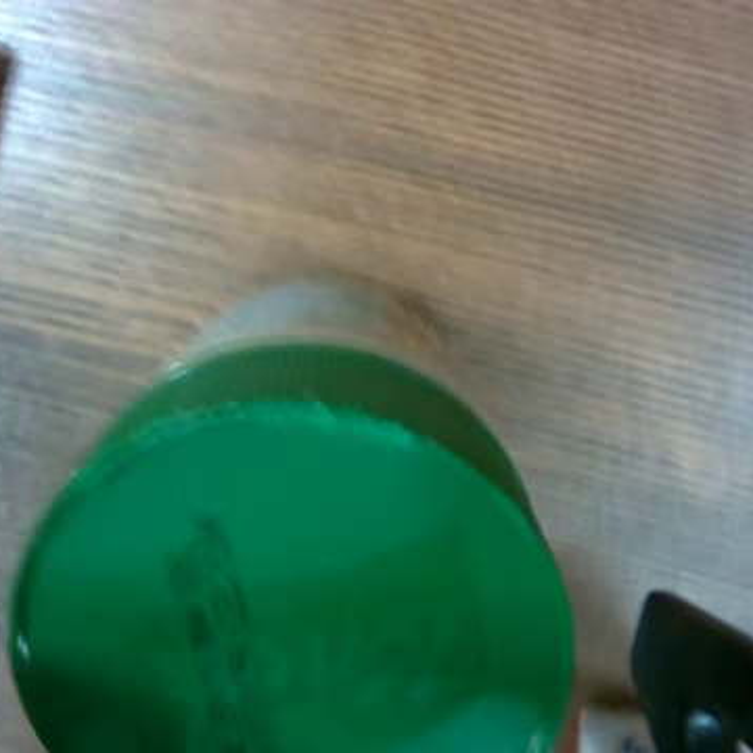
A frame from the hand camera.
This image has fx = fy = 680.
| the green-lidded jar seen at x=289, y=597 up/down from approach axis (gripper frame) | Up: 0.019 m. |
